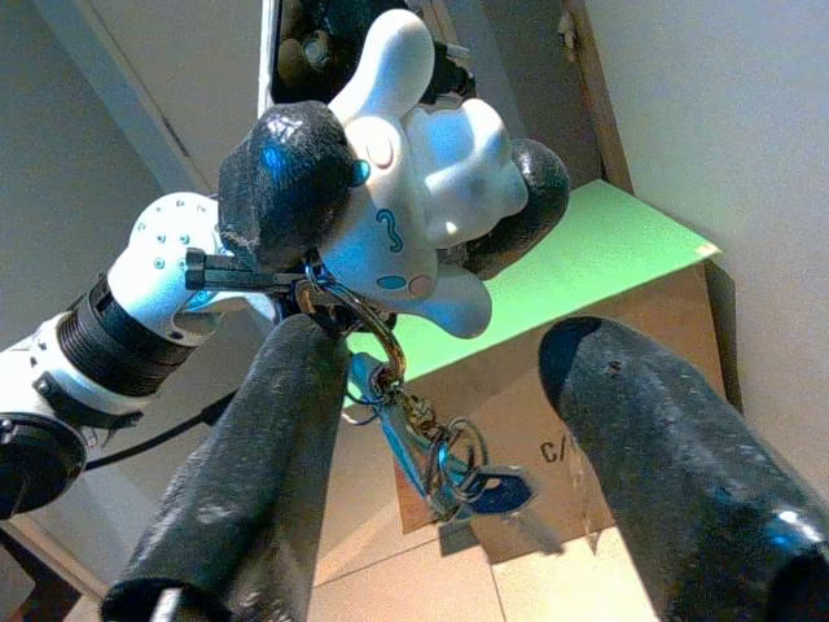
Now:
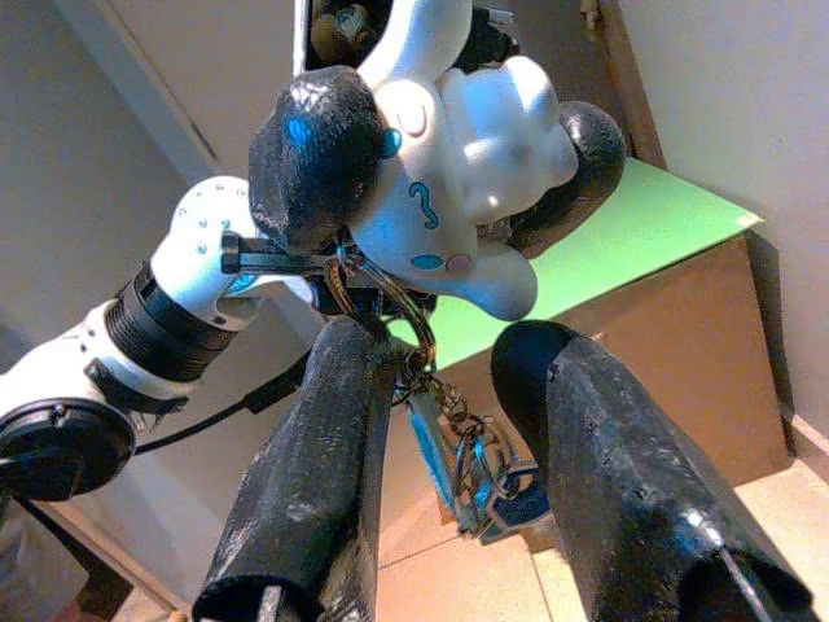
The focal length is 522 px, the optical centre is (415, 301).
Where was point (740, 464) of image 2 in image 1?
hidden
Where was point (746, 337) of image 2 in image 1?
[702, 361]
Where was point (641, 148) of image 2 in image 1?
[611, 171]
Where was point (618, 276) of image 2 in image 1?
[582, 298]
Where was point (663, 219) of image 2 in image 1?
[628, 243]
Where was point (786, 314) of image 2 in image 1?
[740, 340]
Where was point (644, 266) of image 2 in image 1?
[607, 289]
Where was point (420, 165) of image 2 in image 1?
moved
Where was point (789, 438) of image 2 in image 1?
hidden
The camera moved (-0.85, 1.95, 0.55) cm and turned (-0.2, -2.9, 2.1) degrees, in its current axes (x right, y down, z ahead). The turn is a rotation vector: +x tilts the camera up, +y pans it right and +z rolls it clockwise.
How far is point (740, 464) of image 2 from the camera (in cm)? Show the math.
Same point in image 1: hidden, so can't triangulate
Depth by eye ≈ 87.0 cm
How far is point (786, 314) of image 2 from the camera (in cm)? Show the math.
Same point in image 1: (740, 340)
Lens distortion: small
Corrected for the turn = (740, 340) rotated by (0.2, 2.9, -2.1) degrees = (779, 327)
Parallax in y = 327 − 314 = 13 px
Pixels from centre = 327 − 301 = 26 px
Depth = (focal length × move down − pixels from centre × move ahead) / parallax = (522 × 1.95 − 26 × 0.55) / 13 = (1017.9 − 14.3) / 13 = 1003.6 / 13 = 77.2 cm
